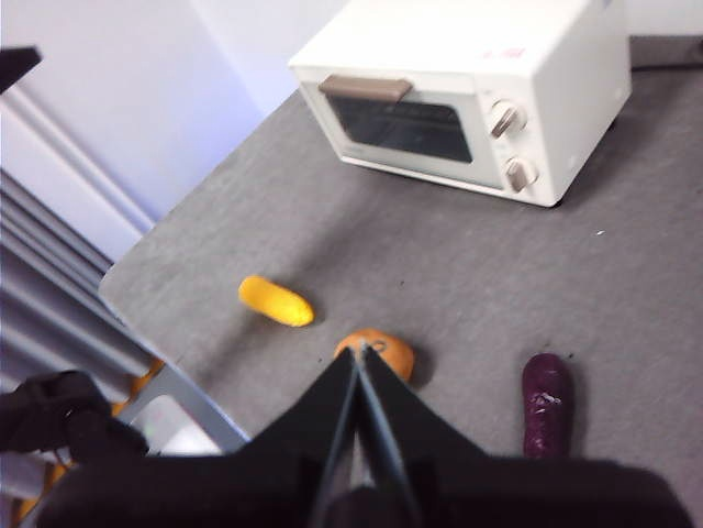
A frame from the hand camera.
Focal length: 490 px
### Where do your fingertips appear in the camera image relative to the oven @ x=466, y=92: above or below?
Below

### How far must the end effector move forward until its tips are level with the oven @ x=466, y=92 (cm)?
42.3 centimeters

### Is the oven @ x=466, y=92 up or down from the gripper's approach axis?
Up

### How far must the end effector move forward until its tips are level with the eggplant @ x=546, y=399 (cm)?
23.9 centimeters

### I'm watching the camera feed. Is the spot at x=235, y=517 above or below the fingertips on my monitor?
Below

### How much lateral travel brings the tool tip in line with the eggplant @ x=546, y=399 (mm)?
Right 160 millimeters

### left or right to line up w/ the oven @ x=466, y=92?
Right

